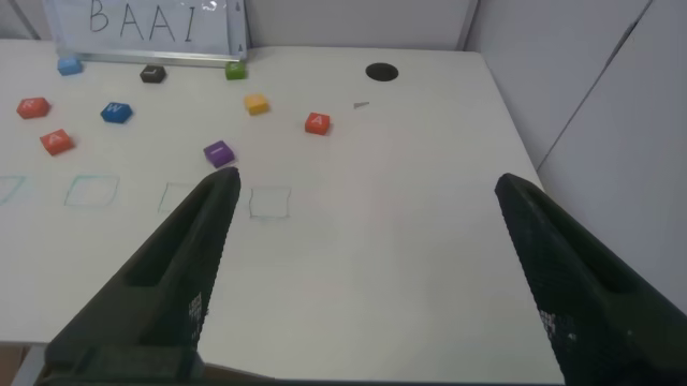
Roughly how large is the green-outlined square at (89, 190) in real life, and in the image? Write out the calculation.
True span ≈ 6.1 cm
Edge pixels: (68, 190), (116, 190)
Span in the image = 116 − 68 = 48 px
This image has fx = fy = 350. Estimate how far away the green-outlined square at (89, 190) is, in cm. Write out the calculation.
Distance from the camera = focal length × true span ÷ span in the image = 350 × 6.1 ÷ 48 = 44.5 cm
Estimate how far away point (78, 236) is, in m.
0.400
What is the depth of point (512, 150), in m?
0.511
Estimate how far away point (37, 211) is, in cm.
42.0
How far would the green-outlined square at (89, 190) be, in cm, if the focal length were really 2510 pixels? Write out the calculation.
Distance from the camera = focal length × true span ÷ span in the image = 2510 × 6.1 ÷ 48 = 319.0 cm
